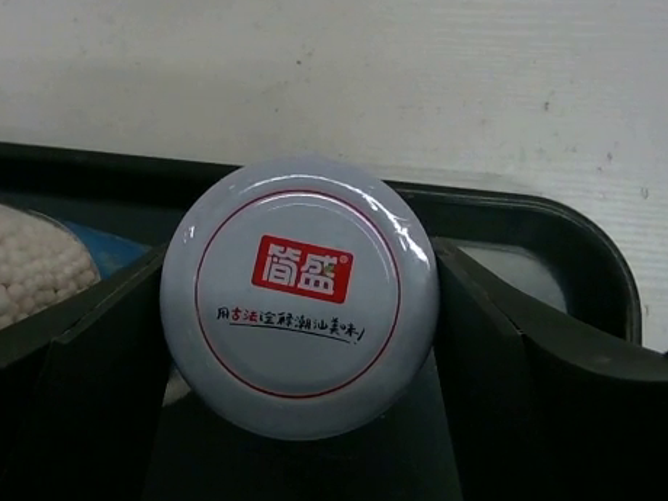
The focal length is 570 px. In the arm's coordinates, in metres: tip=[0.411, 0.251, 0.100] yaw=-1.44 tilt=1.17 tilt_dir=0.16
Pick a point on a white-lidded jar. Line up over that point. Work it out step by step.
White-lidded jar: at (299, 295)
Spot straight below the gripper: (302, 253)
Offset right in the image ~ 0.002 m
Offset up in the image ~ -0.013 m
Image right, in the arm's axes = (cos(yaw), sin(yaw)) = (cos(-1.44), sin(-1.44)) = (0.130, -0.991)
Image up, in the arm's axes = (-sin(yaw), cos(yaw)) = (0.991, 0.130)
Move = offset right * image right + offset up * image up = 0.002 * (0.130, -0.991) + (-0.013) * (0.991, 0.130) = (-0.013, -0.004) m
Goal = tip + move = (0.411, 0.251) + (-0.013, -0.004) = (0.398, 0.247) m
Distance to move = sqrt((-0.013)**2 + (-0.004)**2) = 0.014 m
Lined up to begin with (within 0.02 m)? 0.014 < 0.02, so yes
